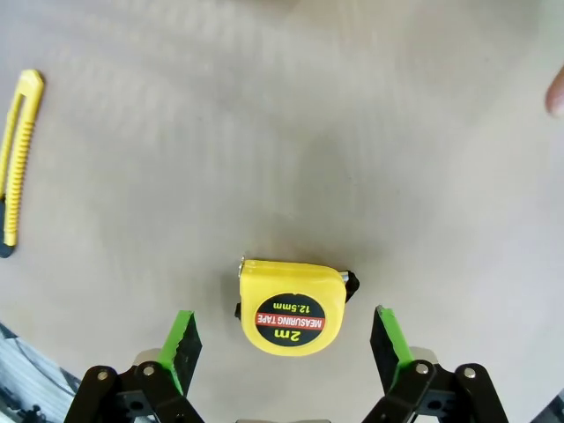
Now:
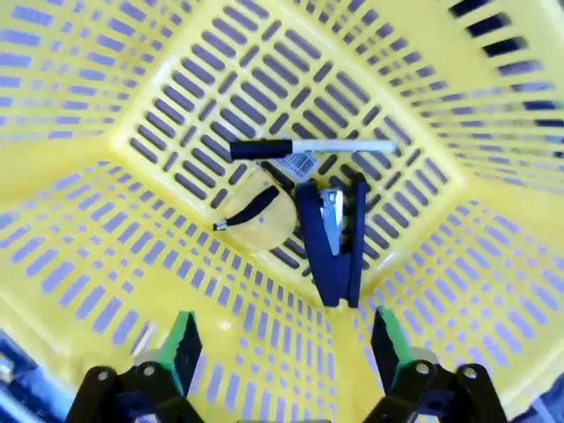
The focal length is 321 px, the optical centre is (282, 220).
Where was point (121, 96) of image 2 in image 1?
out of view
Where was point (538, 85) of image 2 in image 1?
out of view
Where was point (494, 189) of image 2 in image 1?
out of view
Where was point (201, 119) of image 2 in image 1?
out of view
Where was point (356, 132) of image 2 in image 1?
out of view
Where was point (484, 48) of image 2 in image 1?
out of view
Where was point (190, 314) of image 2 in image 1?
on the gripper
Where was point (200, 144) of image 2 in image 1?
out of view
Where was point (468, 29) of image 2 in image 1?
out of view
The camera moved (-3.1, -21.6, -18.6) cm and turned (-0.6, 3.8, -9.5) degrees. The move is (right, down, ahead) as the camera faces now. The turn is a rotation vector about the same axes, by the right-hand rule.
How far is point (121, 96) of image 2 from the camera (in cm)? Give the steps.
In image 1: out of view, so can't triangulate
Depth by eye ~ 21.8 cm
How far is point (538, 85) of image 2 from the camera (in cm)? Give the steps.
In image 1: out of view, so can't triangulate
Depth by eye ~ 10.2 cm
